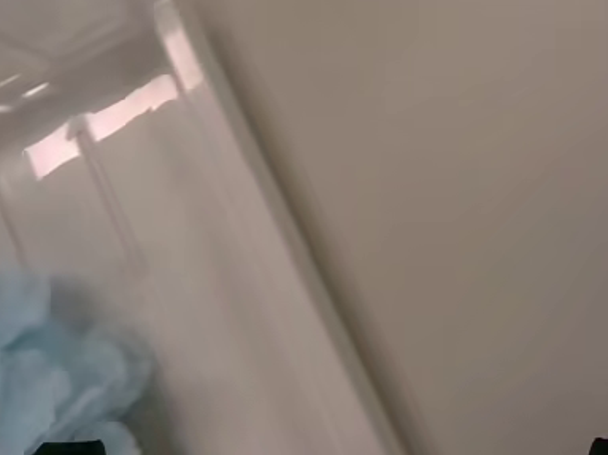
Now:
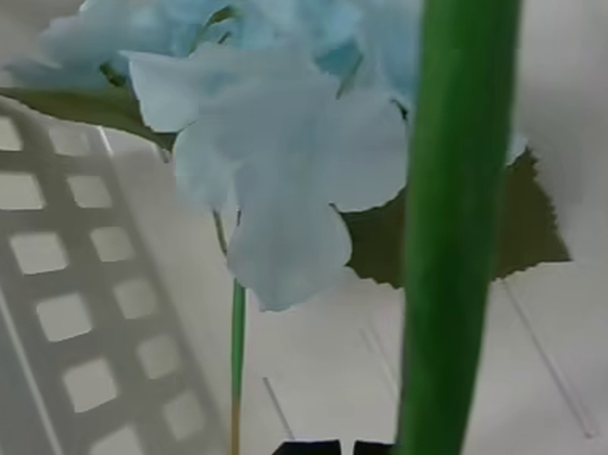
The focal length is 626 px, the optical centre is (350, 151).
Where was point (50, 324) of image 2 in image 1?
out of view
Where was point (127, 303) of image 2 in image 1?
out of view
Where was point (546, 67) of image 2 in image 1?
[199, 359]
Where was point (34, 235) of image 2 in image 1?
out of view
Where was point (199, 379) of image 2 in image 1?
out of view
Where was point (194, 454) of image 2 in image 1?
out of view
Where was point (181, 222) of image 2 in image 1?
out of view
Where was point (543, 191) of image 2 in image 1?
out of view
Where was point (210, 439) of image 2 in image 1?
out of view
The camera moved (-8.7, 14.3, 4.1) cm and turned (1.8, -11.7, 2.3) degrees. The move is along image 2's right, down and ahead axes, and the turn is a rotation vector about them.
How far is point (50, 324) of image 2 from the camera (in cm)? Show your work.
Match in image 1: out of view, so can't triangulate
Depth ≈ 22.0 cm
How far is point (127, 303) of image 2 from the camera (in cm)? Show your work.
Match in image 1: out of view, so can't triangulate
Depth ≈ 26.1 cm
